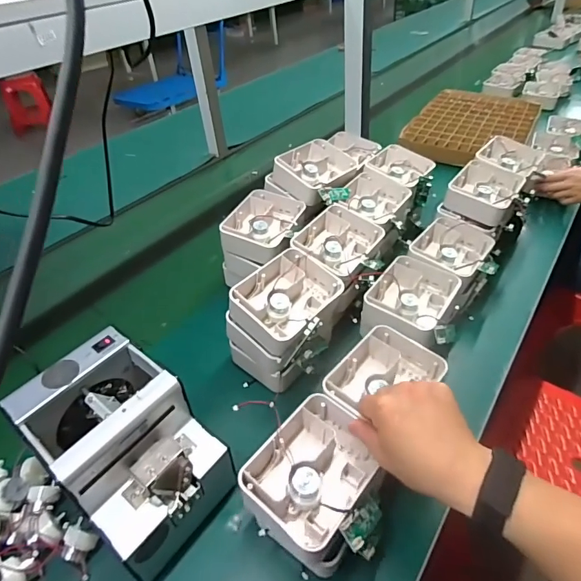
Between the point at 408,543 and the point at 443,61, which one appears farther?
the point at 443,61

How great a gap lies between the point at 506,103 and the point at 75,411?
1298mm

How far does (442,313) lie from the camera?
0.564m

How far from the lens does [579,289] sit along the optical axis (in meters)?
1.034

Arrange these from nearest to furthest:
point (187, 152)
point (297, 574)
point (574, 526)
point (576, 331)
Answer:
point (574, 526) < point (297, 574) < point (187, 152) < point (576, 331)

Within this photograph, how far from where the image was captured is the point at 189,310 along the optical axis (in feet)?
2.298

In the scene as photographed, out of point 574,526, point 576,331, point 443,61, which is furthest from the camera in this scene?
point 443,61

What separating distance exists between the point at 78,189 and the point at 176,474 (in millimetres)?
892

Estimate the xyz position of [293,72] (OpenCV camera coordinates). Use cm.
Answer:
(1.4, -95.7, 177.2)

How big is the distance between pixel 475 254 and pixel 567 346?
94.3cm

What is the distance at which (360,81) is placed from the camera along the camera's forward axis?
2.539ft

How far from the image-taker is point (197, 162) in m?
1.140

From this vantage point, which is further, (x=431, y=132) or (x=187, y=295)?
(x=431, y=132)

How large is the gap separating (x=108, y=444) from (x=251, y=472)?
0.440 ft

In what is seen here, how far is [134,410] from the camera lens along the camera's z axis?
0.406 metres

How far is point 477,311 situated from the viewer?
660 mm

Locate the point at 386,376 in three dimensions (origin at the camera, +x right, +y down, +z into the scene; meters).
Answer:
(0.110, 0.096, 0.494)

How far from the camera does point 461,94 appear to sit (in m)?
1.226

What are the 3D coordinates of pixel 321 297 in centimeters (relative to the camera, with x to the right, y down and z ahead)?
(4.2, 0.7, 58.0)

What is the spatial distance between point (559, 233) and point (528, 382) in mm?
298

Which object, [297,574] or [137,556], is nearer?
[137,556]

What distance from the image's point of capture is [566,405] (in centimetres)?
81.6

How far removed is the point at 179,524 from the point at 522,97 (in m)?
1.394
